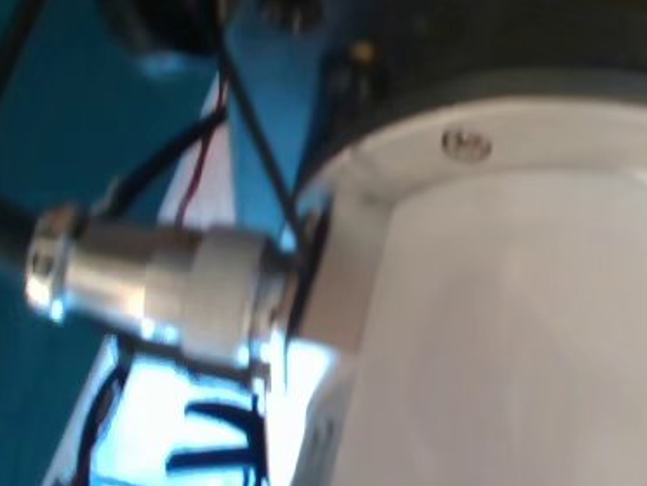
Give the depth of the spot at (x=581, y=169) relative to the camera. The camera is 0.176 m from the spot at (x=581, y=169).
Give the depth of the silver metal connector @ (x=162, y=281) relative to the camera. The camera is 0.196 m from the silver metal connector @ (x=162, y=281).
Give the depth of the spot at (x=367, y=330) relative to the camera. The camera is 0.174 m from the spot at (x=367, y=330).
